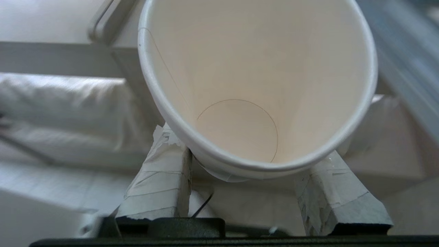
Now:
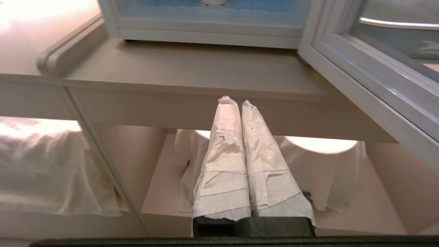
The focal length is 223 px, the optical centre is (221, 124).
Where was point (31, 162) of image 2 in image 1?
[87, 110]
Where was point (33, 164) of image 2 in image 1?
[89, 111]
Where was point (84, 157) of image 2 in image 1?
[129, 106]
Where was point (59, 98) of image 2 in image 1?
[108, 61]
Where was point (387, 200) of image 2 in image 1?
[412, 147]
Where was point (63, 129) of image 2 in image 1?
[108, 82]
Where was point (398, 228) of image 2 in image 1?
[417, 172]
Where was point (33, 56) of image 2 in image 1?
[81, 22]
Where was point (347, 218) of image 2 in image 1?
[367, 161]
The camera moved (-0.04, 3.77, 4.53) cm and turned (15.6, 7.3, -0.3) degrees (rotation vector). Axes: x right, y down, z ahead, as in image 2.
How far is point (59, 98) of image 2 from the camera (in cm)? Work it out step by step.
Match in image 1: (108, 61)
Lens distortion: small
Corrected for the turn = (108, 61) rotated by (-15.6, -7.3, 0.3) degrees = (75, 120)
Shift in y = 120 - 98 = 22 px
Pixels from centre = 120 - 124 = -4 px
Depth = (focal length * move down - pixels from centre * move ahead) / shift = (223 * 3.77 - (-4) * 4.53) / 22 = (840.71 - (-18.12)) / 22 = 858.83 / 22 = 39.0 cm
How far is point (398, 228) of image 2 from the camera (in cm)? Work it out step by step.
Match in image 1: (417, 172)
Lens distortion: small
Corrected for the turn = (417, 172) rotated by (-15.6, -7.3, 0.3) degrees = (387, 234)
Shift in x = 387 - 398 = -11 px
Pixels from centre = 387 - 221 = 166 px
Depth = (focal length * move right - pixels from centre * move ahead) / shift = (223 * (-0.04) - 166 * 4.53) / (-11) = (-8.92 - 751.98) / (-11) = -760.9 / (-11) = 69.2 cm
